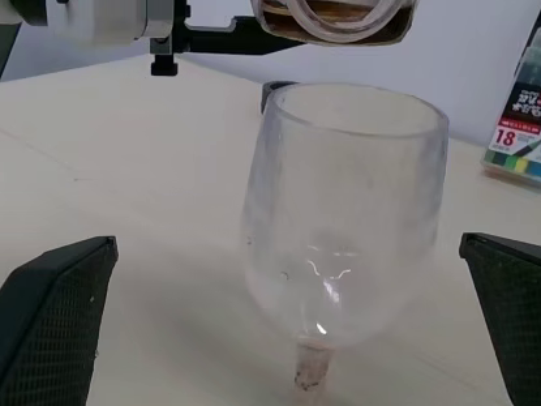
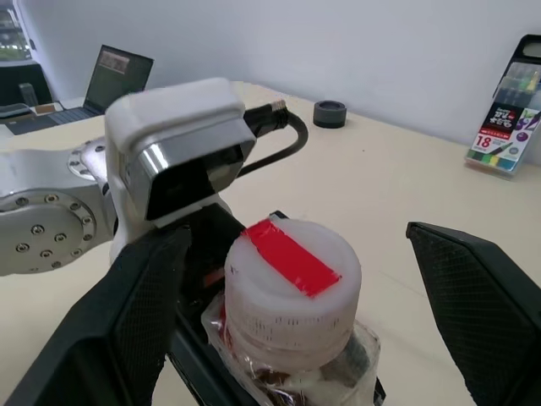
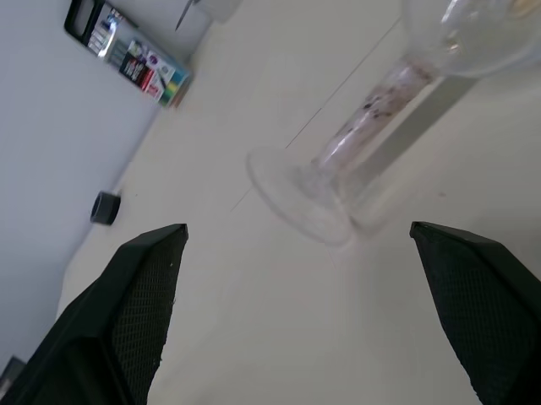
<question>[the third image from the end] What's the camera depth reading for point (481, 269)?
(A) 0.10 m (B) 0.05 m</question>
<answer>A</answer>
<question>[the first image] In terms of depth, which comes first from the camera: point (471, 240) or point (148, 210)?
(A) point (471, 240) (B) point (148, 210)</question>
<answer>A</answer>
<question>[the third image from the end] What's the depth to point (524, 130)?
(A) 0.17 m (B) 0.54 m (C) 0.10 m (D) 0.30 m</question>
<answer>B</answer>
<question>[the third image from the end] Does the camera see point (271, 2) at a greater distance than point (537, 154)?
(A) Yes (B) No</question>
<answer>B</answer>
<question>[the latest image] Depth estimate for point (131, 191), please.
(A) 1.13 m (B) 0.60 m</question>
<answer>B</answer>
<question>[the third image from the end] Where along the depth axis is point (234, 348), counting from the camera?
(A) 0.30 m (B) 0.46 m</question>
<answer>A</answer>
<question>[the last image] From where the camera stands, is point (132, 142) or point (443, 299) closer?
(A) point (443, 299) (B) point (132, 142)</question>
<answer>A</answer>
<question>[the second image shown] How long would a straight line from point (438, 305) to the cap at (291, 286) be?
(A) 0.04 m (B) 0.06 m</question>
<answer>A</answer>
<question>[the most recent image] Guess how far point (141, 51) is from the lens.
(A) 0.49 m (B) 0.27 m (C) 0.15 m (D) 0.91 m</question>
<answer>A</answer>
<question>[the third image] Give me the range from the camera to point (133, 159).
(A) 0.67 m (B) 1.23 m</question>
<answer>A</answer>
